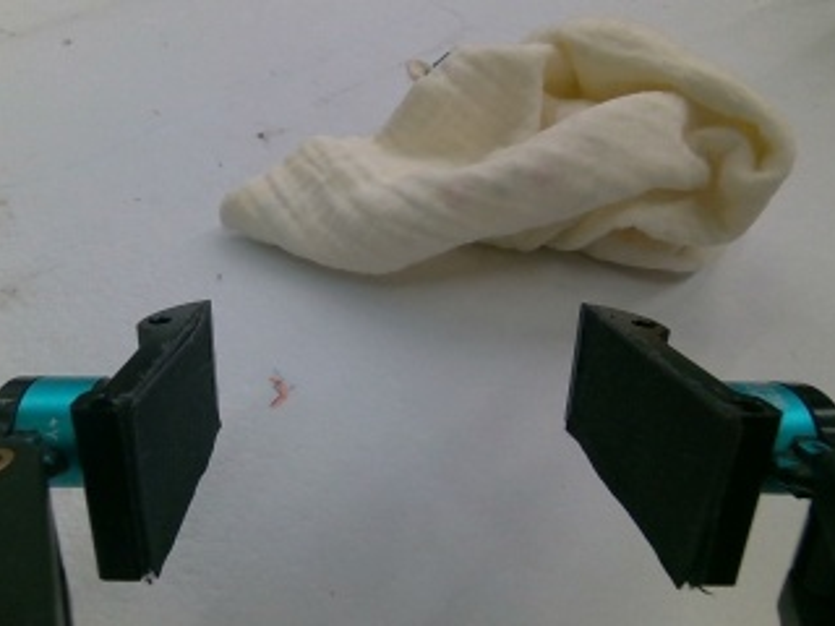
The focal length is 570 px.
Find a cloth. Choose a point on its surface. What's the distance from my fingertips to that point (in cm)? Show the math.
Where the fingertips would meet: at (387, 350), depth ≈ 11.4 cm
Cloth: at (572, 139), depth ≈ 17.7 cm
Forward = object depth - fingertip depth = 17.7 - 11.4 = 6.3 cm
Right of the fingertips ≈ 6.4 cm
Down from the fingertips ≈ -6.2 cm
Distance = √(forward² + right² + down²) = √(6.3² + 6.4² + (-6.2)²) = 10.9 cm
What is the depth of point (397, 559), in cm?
14.4
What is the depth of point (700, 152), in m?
0.18
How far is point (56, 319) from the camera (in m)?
0.19
